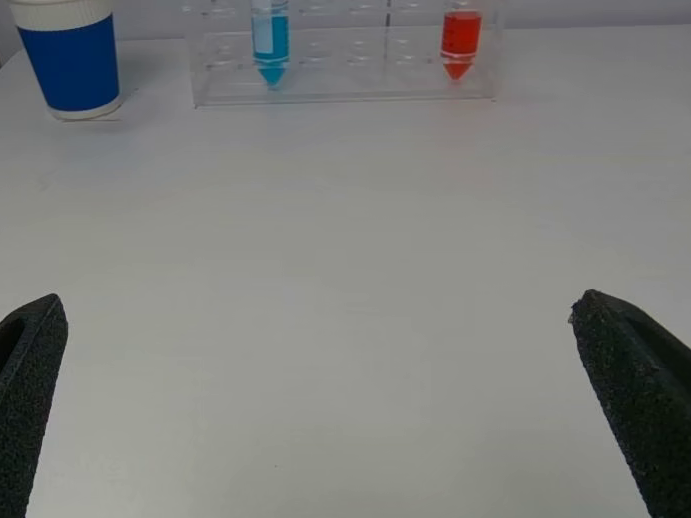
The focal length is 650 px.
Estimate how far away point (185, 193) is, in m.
0.422
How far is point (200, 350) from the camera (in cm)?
31.2
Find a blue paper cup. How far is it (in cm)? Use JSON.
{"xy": [63, 9], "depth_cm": 44.8}
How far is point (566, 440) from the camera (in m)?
0.263
